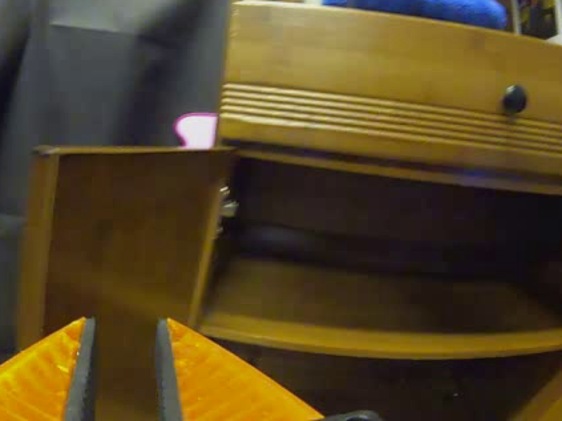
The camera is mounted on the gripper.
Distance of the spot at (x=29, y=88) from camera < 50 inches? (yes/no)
yes
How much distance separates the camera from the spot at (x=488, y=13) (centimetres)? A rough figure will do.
37 centimetres
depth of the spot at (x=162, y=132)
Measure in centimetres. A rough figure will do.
71 centimetres
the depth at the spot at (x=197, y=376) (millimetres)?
113 millimetres
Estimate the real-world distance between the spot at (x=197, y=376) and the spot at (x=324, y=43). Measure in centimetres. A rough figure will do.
32 centimetres
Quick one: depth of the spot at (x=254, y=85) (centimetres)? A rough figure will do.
36 centimetres
